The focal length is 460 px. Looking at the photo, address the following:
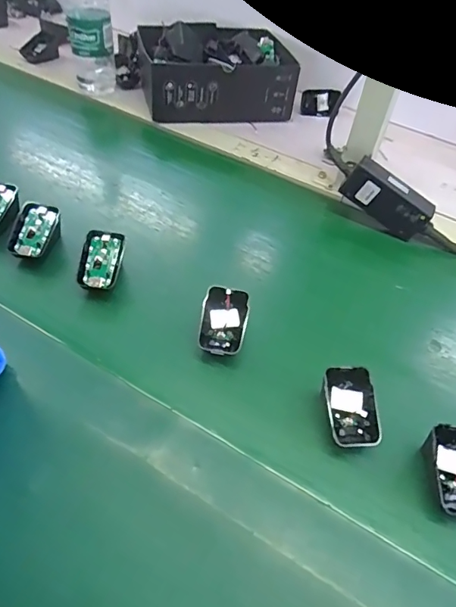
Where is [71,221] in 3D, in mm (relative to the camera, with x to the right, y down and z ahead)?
(-195, -103, 576)

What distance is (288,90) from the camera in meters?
0.769

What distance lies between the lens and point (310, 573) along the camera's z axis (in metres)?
0.333

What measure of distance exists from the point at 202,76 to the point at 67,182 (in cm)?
27.3

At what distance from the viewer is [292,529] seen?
0.353 metres

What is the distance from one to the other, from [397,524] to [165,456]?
0.195 m

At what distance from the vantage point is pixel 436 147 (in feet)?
2.668

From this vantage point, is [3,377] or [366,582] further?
[3,377]

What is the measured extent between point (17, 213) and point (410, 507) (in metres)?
0.507

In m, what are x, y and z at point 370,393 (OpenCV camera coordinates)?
(0.128, 0.081, 0.414)

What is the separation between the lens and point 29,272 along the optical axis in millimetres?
517

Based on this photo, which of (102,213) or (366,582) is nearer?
(366,582)

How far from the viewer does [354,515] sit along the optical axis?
373 mm

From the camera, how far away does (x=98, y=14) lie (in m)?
0.723

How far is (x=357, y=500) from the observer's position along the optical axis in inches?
15.06

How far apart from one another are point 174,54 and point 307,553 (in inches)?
29.42

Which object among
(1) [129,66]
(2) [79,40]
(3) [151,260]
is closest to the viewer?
(3) [151,260]

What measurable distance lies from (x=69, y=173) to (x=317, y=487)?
0.528 m

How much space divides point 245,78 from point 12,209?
0.423 m

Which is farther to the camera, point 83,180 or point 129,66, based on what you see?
point 129,66

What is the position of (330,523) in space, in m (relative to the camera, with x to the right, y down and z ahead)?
(0.081, 0.173, 0.362)

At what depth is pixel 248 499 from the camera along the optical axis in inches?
14.24

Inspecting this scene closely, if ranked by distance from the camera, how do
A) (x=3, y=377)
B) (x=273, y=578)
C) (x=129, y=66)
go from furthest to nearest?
(x=129, y=66) > (x=3, y=377) > (x=273, y=578)
